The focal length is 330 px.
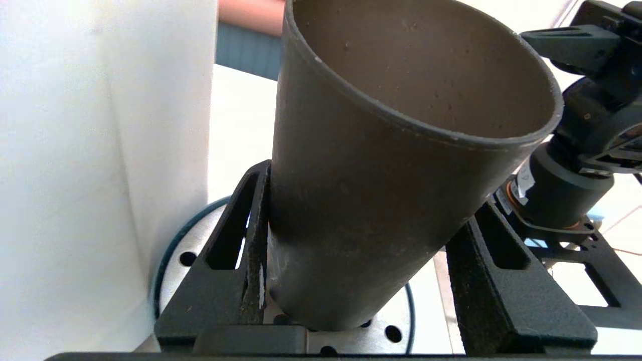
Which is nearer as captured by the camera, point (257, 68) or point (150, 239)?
point (150, 239)

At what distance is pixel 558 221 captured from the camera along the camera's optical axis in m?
0.366

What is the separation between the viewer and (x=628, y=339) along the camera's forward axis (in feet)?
0.962

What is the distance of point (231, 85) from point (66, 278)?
346 millimetres

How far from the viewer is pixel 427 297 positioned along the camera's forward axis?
232mm

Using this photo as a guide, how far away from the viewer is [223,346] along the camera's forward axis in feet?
0.248

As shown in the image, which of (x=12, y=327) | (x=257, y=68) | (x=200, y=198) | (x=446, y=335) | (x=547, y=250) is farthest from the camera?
(x=257, y=68)

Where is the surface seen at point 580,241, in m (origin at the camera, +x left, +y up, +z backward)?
(-0.307, -0.069, -0.379)

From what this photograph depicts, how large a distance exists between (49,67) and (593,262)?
480 mm

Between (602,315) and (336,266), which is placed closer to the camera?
(336,266)

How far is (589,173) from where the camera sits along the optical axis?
0.336 meters

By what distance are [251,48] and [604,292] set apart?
99.9cm

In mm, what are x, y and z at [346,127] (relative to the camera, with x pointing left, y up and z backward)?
(-6, 13, -77)

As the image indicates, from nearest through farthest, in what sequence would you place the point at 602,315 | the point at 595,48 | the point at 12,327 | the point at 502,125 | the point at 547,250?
the point at 12,327 < the point at 502,125 < the point at 595,48 < the point at 602,315 < the point at 547,250

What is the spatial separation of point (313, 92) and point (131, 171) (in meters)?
0.061

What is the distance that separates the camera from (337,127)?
78mm

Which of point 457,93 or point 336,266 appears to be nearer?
point 336,266

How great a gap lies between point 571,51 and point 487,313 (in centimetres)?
27.2

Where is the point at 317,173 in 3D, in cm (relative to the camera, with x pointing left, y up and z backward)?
(0.1, 0.3, -9.3)

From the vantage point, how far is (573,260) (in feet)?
1.186

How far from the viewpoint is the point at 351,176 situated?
8.5 cm

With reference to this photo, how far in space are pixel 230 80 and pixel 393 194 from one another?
378mm

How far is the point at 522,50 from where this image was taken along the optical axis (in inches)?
4.19
